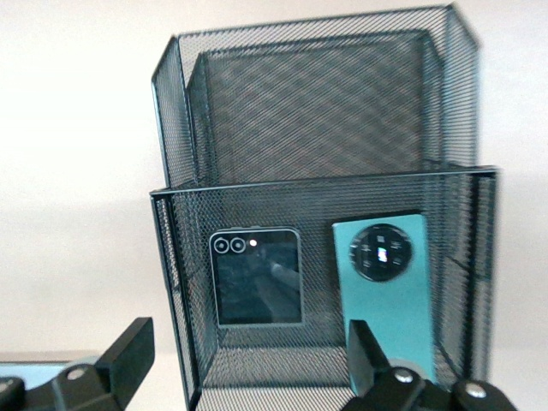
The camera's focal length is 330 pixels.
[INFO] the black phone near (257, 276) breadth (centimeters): 7
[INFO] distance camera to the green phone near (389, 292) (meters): 0.25
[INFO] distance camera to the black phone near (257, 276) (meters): 0.27
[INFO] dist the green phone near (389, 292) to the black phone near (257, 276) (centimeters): 10
